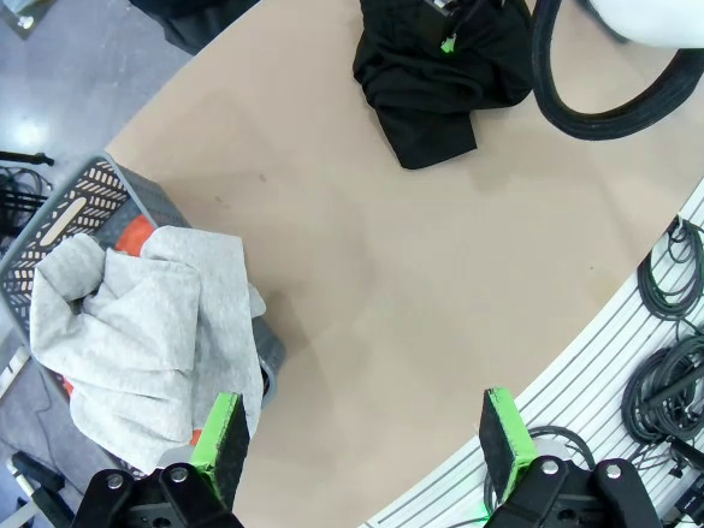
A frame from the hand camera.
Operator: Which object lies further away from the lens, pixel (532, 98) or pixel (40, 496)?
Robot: pixel (40, 496)
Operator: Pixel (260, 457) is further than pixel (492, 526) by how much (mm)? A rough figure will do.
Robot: 436 mm
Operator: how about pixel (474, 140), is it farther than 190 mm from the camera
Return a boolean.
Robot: true
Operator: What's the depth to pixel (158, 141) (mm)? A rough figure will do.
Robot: 502 mm
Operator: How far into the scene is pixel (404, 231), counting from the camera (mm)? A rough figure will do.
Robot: 497 mm
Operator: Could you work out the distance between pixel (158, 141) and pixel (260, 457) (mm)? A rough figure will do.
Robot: 424 mm
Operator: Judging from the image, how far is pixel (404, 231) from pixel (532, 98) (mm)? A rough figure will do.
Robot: 240 mm
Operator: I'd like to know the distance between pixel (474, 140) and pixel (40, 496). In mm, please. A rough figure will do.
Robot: 2112 mm
